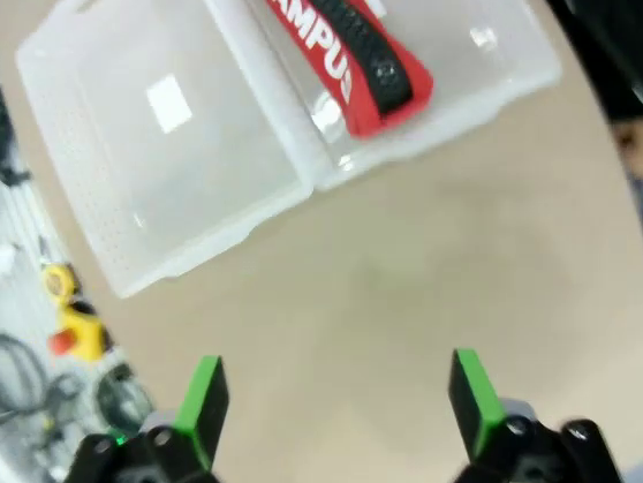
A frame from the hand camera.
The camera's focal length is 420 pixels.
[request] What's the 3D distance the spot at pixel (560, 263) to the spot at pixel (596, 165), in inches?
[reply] 4.0 in
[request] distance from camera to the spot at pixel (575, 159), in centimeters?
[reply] 33.9 cm
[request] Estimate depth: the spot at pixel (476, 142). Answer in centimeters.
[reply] 35.2 cm
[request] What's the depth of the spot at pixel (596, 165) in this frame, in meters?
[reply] 0.336 m
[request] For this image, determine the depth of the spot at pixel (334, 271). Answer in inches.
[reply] 15.7 in
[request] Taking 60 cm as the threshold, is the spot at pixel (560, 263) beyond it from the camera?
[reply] Nope
